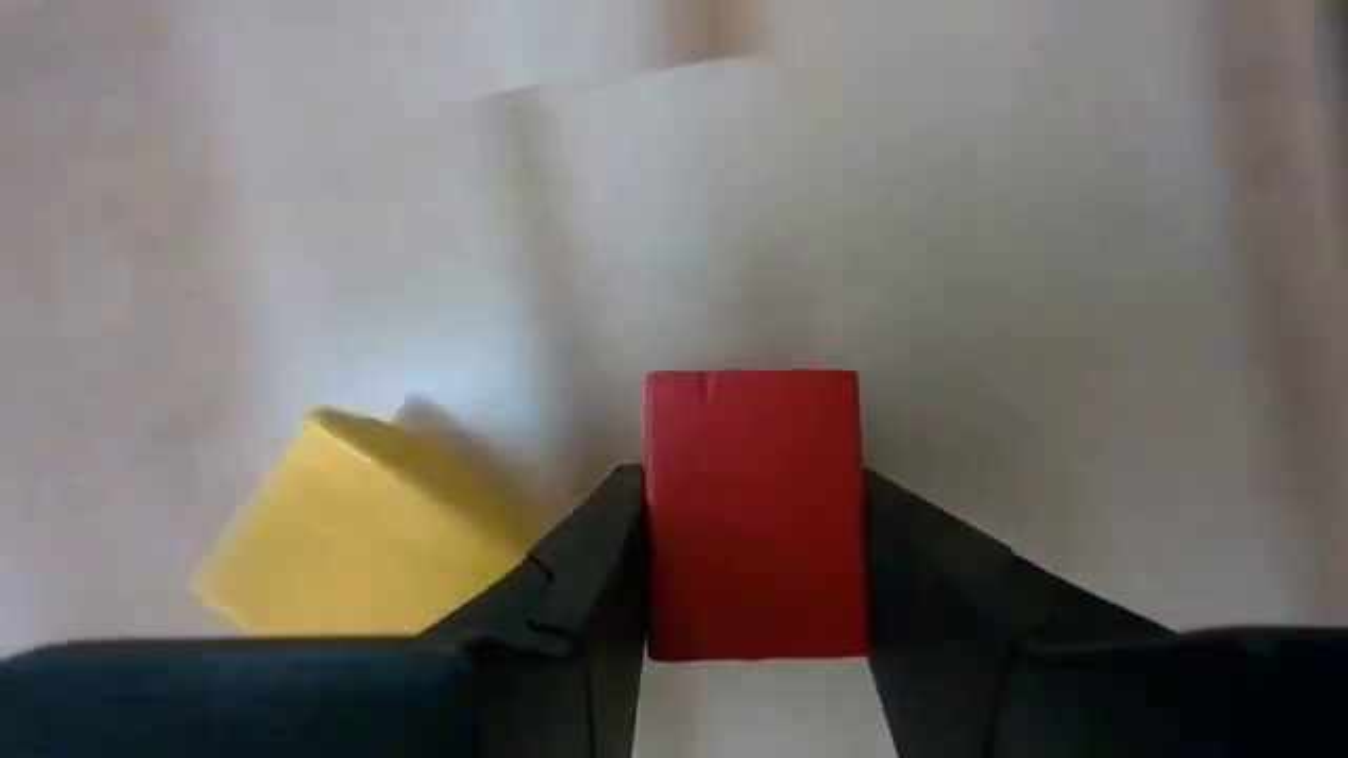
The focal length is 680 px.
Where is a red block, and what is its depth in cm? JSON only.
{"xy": [750, 430], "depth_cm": 9.1}
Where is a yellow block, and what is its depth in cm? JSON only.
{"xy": [375, 533], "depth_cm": 9.0}
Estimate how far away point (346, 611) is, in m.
0.090
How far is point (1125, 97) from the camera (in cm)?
11.7
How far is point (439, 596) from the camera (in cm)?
9.0
